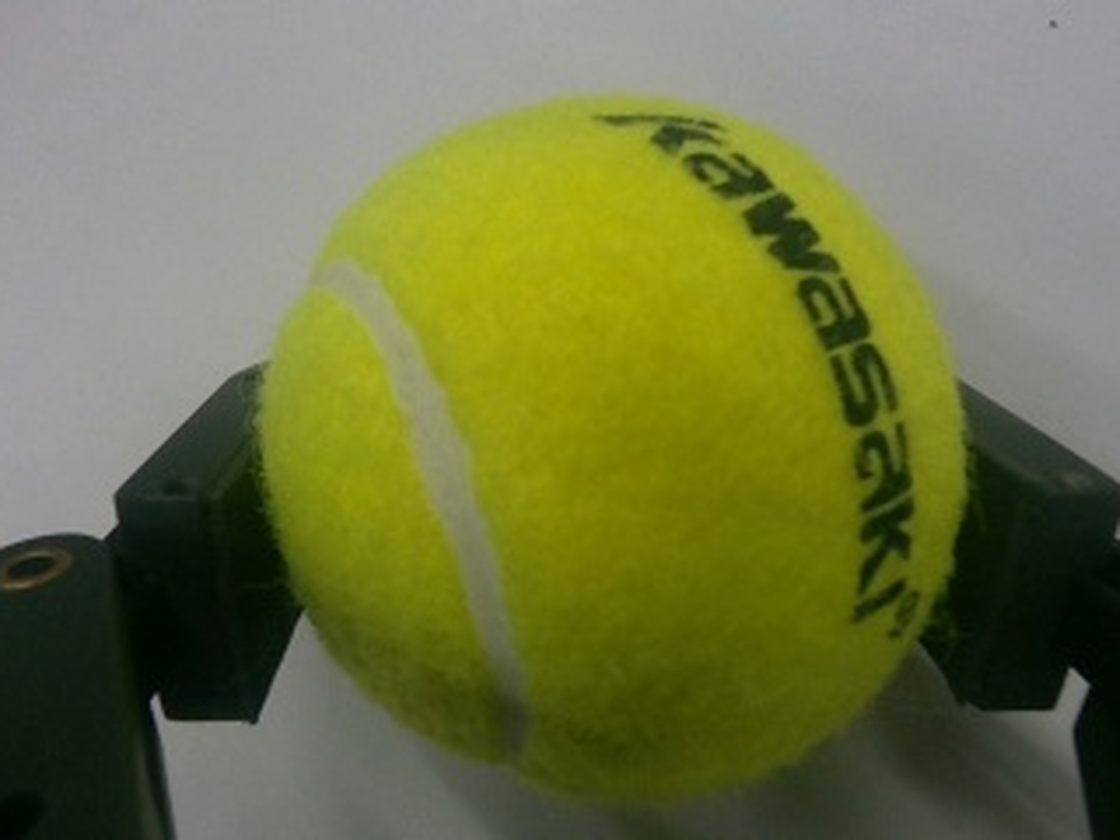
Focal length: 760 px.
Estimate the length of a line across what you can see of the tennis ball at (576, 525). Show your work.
Real size ≈ 5.0 cm
Edge pixels: (464, 750), (772, 134)
Apparent size = √((772 - 464)² + (750 - 134)²) = 689 px
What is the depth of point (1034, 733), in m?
0.092
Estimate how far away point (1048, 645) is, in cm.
7.1
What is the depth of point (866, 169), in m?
0.128
